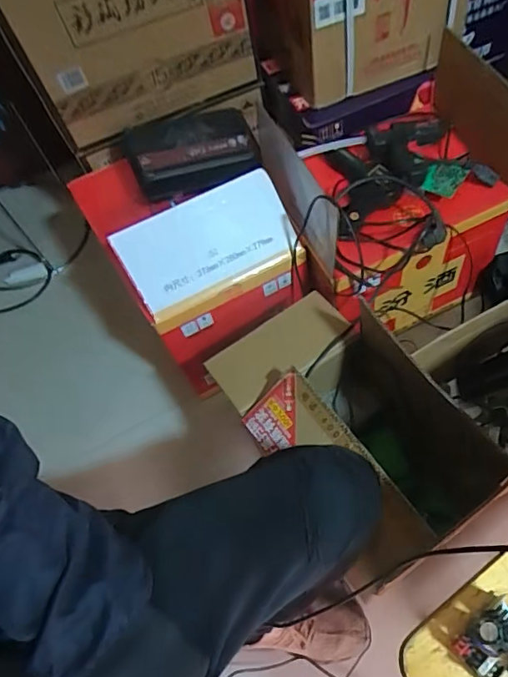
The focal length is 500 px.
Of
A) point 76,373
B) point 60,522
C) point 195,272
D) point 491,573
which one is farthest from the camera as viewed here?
point 76,373

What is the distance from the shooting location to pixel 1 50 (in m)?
0.939

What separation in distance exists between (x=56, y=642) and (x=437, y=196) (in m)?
0.847

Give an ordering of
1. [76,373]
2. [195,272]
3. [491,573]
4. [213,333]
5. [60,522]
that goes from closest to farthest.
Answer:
1. [491,573]
2. [60,522]
3. [195,272]
4. [213,333]
5. [76,373]

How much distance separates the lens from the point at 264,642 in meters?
0.727

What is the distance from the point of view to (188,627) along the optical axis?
0.405 meters

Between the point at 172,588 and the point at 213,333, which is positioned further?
the point at 213,333

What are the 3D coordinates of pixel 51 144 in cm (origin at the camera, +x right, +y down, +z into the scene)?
(-41.7, -39.5, 125.5)

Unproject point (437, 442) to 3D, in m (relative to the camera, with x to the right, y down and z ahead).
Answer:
(0.310, 0.176, 0.790)

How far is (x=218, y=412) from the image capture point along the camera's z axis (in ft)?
3.446

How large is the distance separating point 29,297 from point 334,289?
76.6cm

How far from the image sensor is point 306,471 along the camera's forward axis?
46.7cm

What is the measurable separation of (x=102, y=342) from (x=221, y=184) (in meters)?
0.523

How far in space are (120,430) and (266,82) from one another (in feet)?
2.440

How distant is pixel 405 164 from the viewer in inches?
37.01

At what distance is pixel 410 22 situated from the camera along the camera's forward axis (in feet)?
2.997

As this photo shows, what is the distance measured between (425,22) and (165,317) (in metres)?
0.678

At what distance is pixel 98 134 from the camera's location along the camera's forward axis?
0.987m

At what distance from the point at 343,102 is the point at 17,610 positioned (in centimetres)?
94.7

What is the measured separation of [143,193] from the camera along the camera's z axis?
3.077 feet

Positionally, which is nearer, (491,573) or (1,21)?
(491,573)

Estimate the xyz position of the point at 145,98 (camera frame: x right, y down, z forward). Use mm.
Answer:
(-173, -399, 995)

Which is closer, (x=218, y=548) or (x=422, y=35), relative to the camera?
(x=218, y=548)
